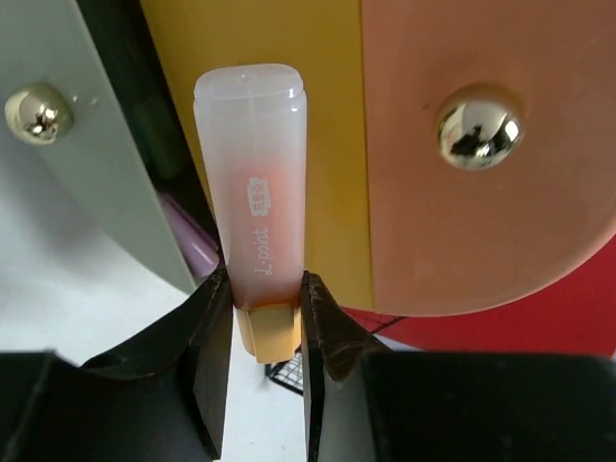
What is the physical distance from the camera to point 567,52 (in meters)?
0.104

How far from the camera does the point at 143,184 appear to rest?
169 millimetres

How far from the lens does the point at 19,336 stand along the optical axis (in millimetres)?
231

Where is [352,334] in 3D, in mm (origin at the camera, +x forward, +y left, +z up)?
(90, -9, -21)

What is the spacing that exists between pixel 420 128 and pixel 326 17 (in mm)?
41

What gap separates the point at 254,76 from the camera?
0.305ft

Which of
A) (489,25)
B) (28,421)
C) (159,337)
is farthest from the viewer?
(489,25)

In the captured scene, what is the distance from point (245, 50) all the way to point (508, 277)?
0.117 m

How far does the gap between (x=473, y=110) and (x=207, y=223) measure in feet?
0.463

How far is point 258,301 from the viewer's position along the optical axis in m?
0.138

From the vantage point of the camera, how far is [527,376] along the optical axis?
34mm

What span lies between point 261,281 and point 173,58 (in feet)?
0.276

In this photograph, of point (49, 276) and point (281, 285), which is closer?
point (281, 285)

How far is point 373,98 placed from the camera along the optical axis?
0.131 m

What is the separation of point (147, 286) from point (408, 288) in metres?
0.206

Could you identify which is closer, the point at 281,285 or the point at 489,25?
the point at 489,25

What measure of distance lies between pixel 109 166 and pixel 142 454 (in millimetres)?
136

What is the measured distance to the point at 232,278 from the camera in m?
0.131

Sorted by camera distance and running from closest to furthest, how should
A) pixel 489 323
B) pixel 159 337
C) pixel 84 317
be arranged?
1. pixel 159 337
2. pixel 84 317
3. pixel 489 323

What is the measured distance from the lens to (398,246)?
16.8 centimetres

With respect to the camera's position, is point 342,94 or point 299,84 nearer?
point 299,84

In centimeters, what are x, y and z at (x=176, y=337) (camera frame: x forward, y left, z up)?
(8.6, 2.6, -2.1)

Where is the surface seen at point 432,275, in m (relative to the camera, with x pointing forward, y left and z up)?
(0.171, -0.048, -0.017)
